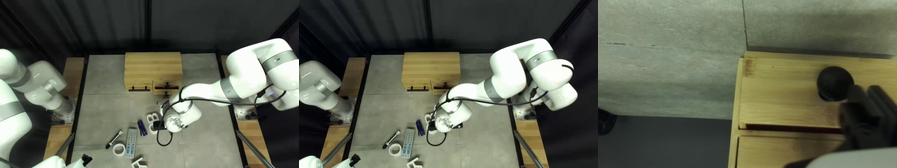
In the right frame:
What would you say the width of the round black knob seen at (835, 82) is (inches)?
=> That'd be about 1.2 inches.
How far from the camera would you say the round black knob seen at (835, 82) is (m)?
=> 0.202 meters or so.
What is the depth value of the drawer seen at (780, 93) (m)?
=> Close to 0.219 meters.
